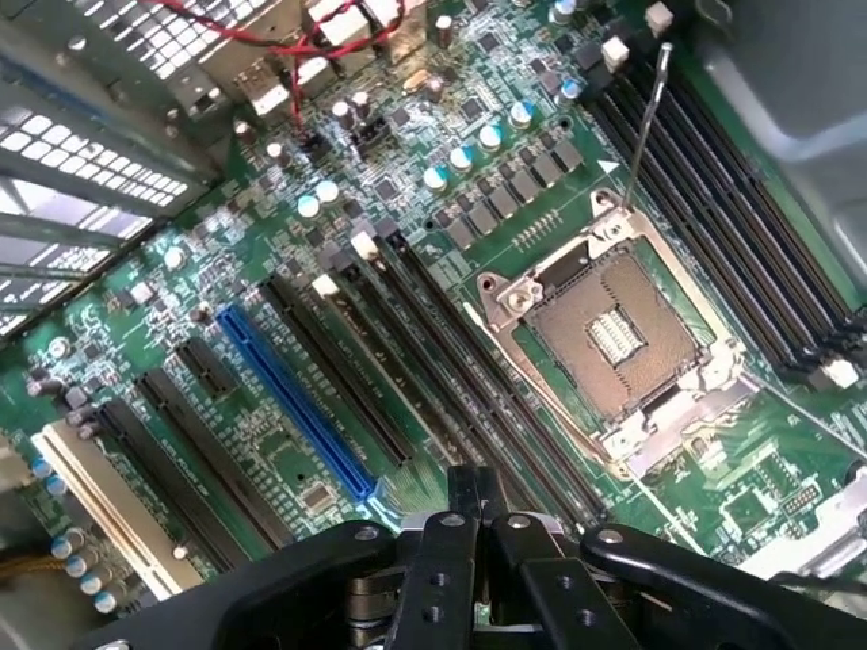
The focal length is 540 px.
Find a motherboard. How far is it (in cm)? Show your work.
Location: (420, 285)
Edges: (40, 319), (844, 276)
Apparent size = sqrt((844 - 40)**2 + (319 - 276)**2) = 805 px
Real size ~ 32.2 cm
Distance from the camera = focal length * real size / apparent size = 540 * 32.2 / 805 = 21.6 cm
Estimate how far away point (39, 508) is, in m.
0.21
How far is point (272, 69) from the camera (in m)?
0.19
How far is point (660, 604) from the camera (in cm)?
9.4
